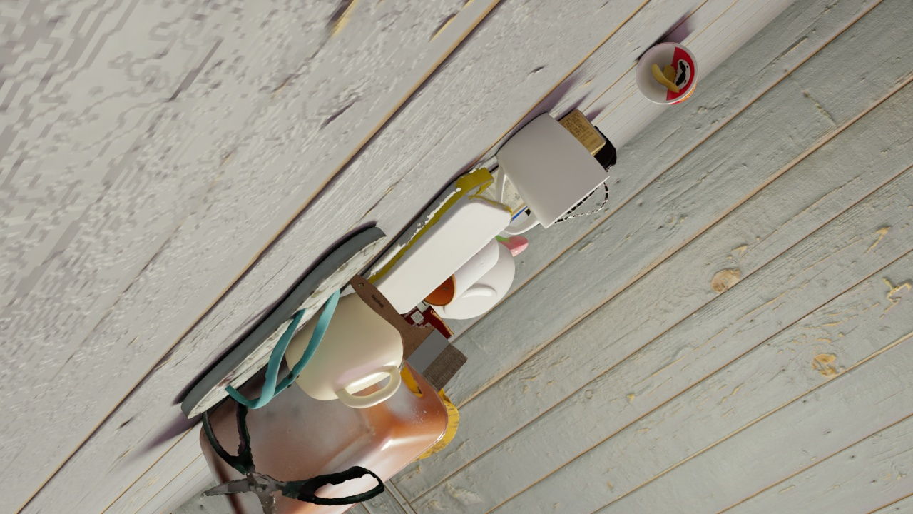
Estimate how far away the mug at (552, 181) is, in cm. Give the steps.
Endpoints: (504, 230), (594, 155)
Physical span ≈ 11.6 cm
Apparent span = √((594 - 504)² + (230 - 155)²) = 117 px
Focal length ≈ 650 px
Distance = focal length · physical span / apparent span = 650 · 11.6 / 117 = 64.4 cm
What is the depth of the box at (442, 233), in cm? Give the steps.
Endpoints: (375, 287), (493, 179)
Physical span ≈ 16.6 cm
Apparent span = √((493 - 375)² + (287 - 179)²) = 160 px
Distance = focal length · physical span / apparent span = 650 · 16.6 / 160 = 67.4 cm
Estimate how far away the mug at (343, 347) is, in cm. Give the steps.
Endpoints: (311, 319), (389, 397)
Physical span ≈ 11.3 cm
Apparent span = √((389 - 311)² + (397 - 319)²) = 110 px
Distance = focal length · physical span / apparent span = 650 · 11.3 / 110 = 66.8 cm
